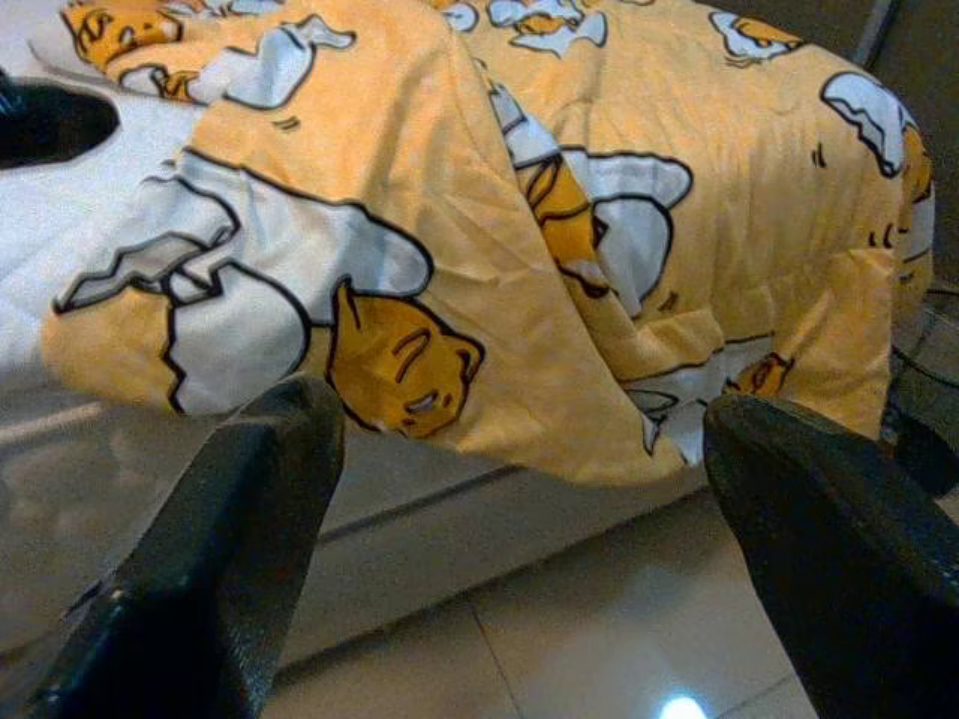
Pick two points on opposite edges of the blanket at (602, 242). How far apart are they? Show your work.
Real span ≈ 81.8 cm
Opposite edges: (63, 242), (929, 242)
Span in the image = 929 - 63 = 866 px
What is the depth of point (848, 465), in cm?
7.2
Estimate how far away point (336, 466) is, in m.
0.102
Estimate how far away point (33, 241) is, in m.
0.439
